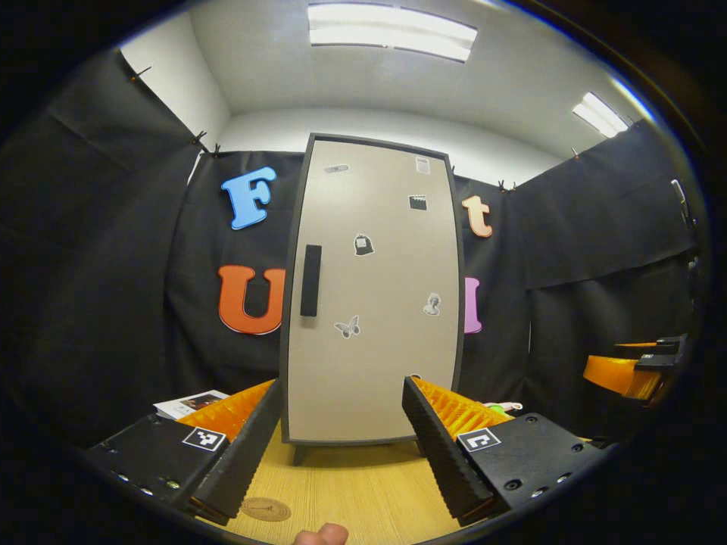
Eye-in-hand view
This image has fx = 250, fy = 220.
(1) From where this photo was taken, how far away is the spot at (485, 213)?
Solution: 114.2 cm.
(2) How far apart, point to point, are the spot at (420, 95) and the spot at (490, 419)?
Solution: 236.3 cm.
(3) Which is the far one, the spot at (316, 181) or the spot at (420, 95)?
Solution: The spot at (420, 95).
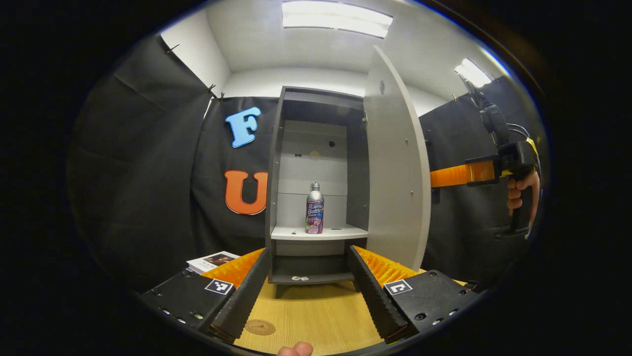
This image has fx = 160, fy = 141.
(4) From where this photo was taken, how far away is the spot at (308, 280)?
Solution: 44.6 cm.
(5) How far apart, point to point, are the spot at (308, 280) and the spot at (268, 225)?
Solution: 26.7 cm.
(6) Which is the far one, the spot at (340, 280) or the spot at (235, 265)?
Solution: The spot at (340, 280).
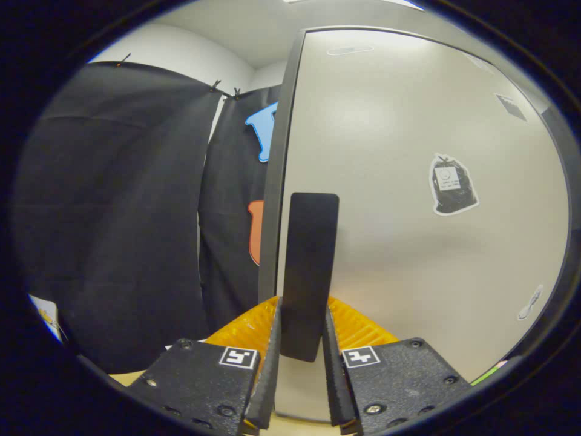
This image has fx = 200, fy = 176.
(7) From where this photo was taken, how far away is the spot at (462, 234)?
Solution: 9.4 cm.
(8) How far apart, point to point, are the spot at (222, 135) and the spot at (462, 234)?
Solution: 83.3 cm.
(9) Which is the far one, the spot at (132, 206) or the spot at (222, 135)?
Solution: The spot at (222, 135).
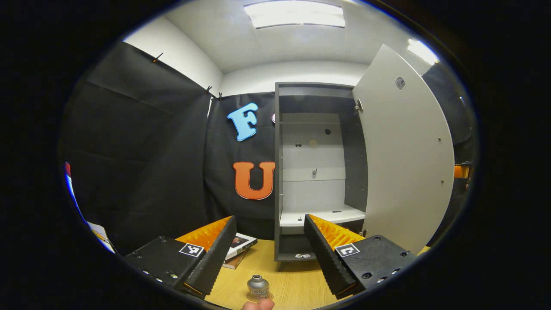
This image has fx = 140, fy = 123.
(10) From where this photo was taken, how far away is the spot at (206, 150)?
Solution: 96.6 cm.
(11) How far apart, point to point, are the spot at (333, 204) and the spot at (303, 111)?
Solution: 60.5 cm.
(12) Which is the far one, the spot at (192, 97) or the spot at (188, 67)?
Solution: The spot at (188, 67).
